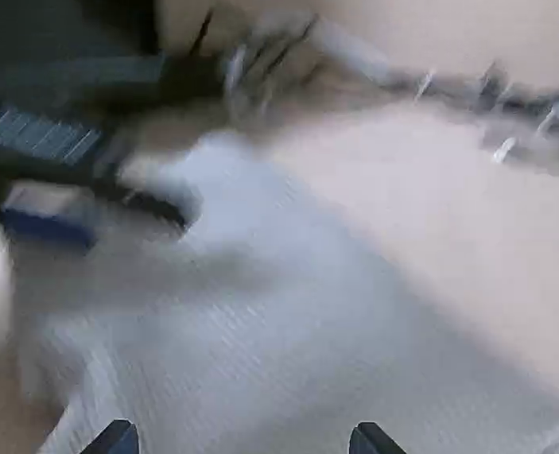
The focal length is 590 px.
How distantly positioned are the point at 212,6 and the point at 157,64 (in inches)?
8.58

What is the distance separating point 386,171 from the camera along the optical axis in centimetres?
43.8

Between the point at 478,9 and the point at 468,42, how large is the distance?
3.3cm

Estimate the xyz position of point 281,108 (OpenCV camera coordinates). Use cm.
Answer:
(0.2, -10.6, 52.7)

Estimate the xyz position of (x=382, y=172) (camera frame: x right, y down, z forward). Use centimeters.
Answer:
(7.6, -4.1, 43.5)

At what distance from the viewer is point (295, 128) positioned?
0.493 metres

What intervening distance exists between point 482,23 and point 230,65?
0.757ft

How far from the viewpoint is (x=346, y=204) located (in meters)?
0.403

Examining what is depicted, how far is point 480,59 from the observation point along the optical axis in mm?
513

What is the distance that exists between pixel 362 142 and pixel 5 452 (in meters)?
0.347

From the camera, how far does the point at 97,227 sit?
282mm

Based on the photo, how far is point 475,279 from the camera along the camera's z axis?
34.1cm

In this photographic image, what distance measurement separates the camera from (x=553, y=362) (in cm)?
28.8

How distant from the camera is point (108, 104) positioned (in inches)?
20.66

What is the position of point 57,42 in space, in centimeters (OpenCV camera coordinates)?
(-14.0, -12.3, 35.4)

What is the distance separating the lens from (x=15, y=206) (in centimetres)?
27.5
